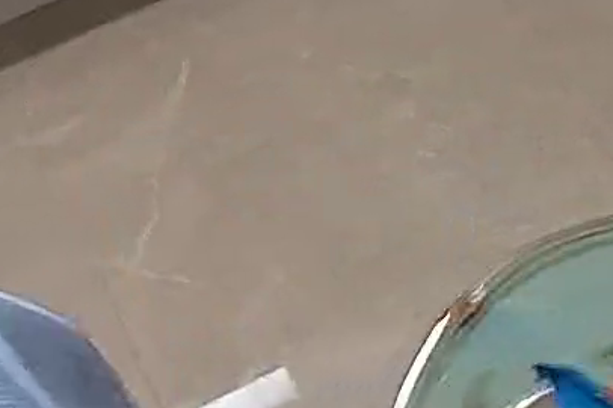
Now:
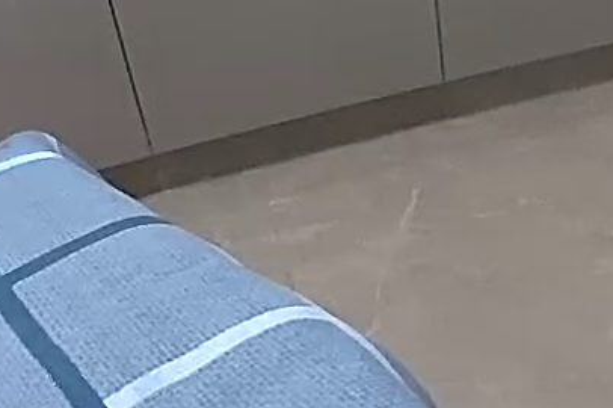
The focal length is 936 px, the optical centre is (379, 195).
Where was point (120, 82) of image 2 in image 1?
out of view
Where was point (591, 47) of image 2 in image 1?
out of view
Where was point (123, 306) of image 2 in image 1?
out of view
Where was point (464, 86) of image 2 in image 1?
out of view
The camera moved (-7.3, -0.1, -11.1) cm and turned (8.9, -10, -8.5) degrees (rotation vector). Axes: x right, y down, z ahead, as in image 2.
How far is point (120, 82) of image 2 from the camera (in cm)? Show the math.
Match in image 1: out of view, so can't triangulate
Depth ≈ 119.2 cm
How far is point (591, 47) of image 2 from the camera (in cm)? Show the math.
Match in image 1: out of view, so can't triangulate
Depth ≈ 137.2 cm
